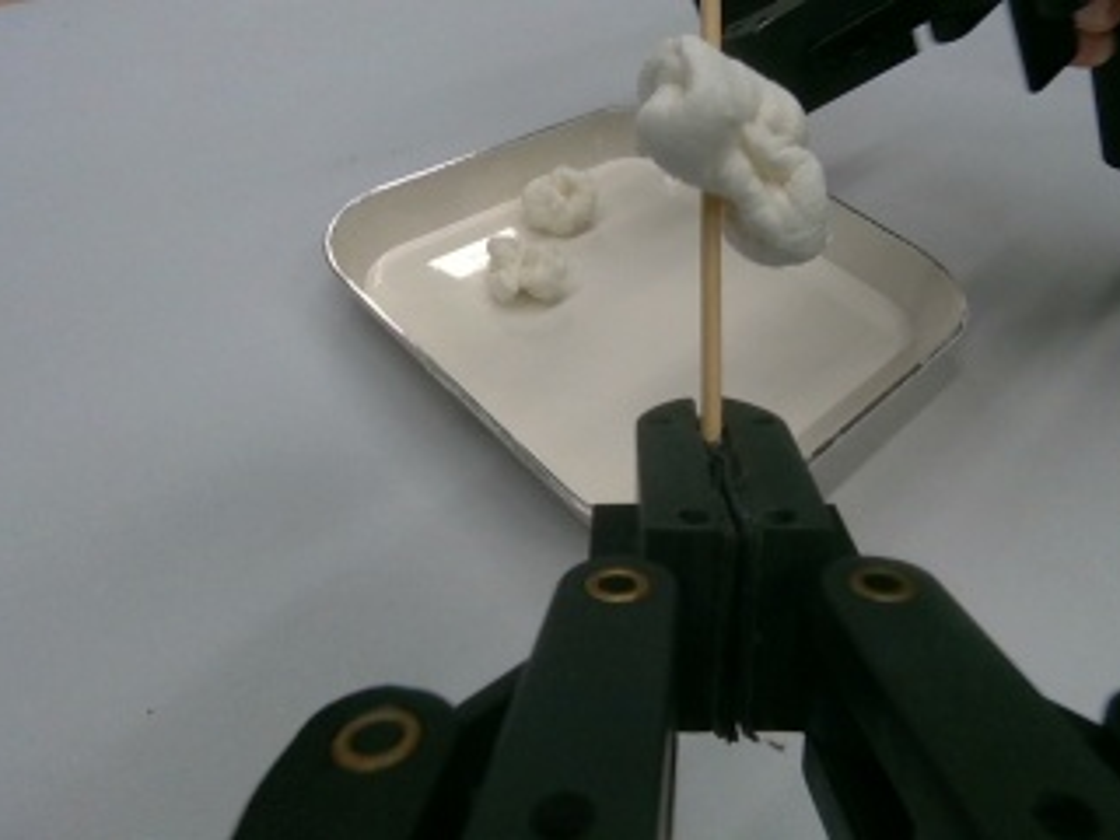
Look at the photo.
[request] Would a 1.5 inches slot accommodate the white marshmallow located at <722, 120> widthwise? Reply YES or NO.
[reply] YES
[request] Measure the white marshmallow located at <722, 120> to the tray located at <845, 323>, straight line. [inches] Roughly is fine. Write numbers in words.
[reply] six inches
[request] which is deeper the tray located at <845, 323> or the white marshmallow located at <722, 120>
[reply] the tray
